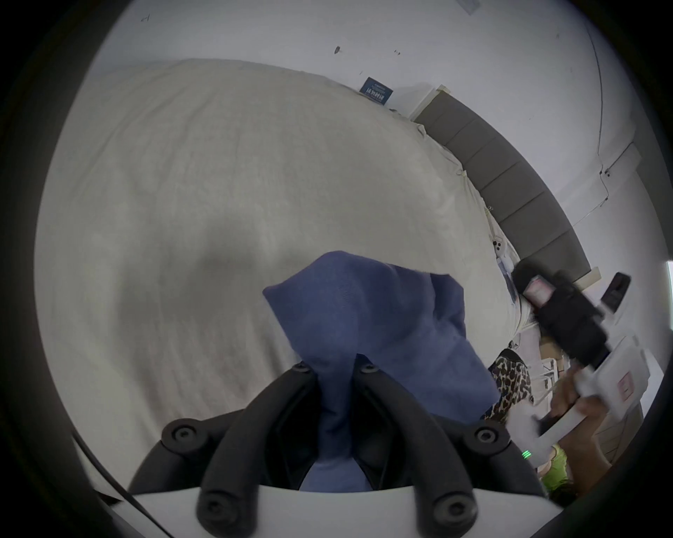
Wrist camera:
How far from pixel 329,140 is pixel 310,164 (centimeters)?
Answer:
10.1 centimeters.
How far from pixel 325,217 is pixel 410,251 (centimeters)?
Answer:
13.4 centimeters.
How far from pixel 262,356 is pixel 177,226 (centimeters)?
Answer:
12.8 centimeters.
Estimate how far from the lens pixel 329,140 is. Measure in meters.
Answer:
0.298 meters.
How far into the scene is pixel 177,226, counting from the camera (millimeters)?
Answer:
130 millimeters.
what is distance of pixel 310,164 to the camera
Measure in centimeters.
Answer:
24.3 centimeters.
